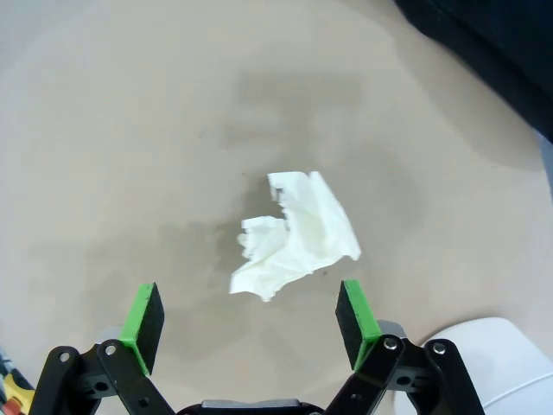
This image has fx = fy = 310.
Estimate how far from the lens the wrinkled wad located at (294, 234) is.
0.174m
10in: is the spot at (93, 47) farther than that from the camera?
no
